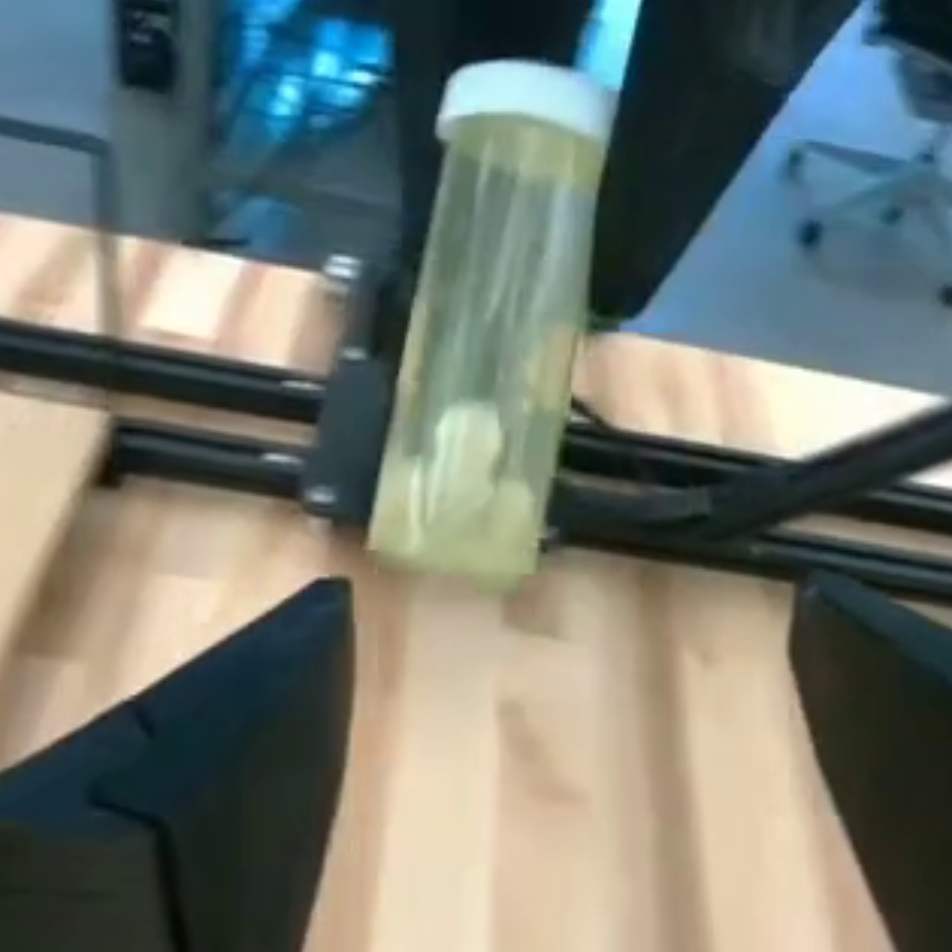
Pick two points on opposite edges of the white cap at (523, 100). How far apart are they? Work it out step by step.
True size ≈ 2.1 cm
Opposite edges: (443, 97), (615, 104)
Apparent size = sqrt((615 - 443)^2 + (104 - 97)^2) = 172 px
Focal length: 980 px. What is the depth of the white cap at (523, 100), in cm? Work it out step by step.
Depth = focal length * true size / apparent size = 980 * 2.1 / 172 = 12.0 cm
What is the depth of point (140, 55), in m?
2.260
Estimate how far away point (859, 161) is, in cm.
269.6
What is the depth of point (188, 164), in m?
1.870
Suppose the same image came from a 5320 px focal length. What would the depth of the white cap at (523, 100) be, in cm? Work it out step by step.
Depth = focal length * true size / apparent size = 5320 * 2.1 / 172 = 65.0 cm
